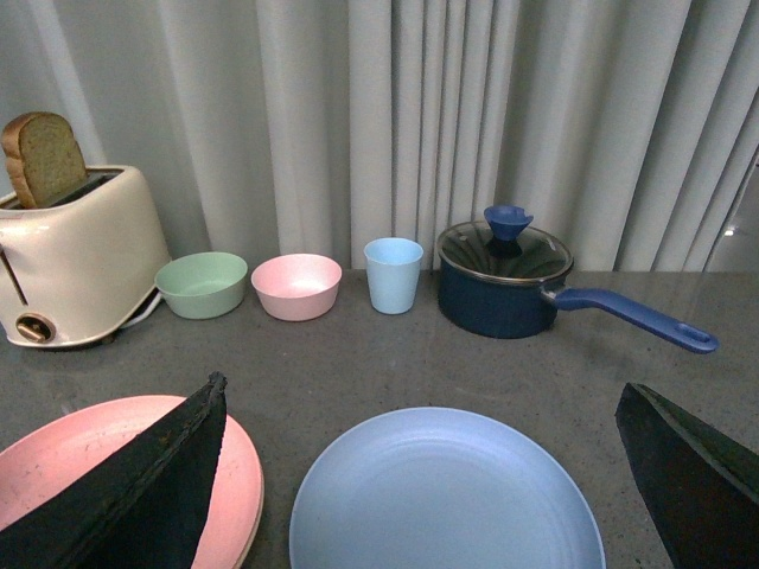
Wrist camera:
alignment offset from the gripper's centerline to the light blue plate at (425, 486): Right: 1.1 in, down: 10.4 in.
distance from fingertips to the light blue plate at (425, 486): 12.7 in.
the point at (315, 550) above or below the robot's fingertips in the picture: Below.
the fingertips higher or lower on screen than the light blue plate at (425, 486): Higher.
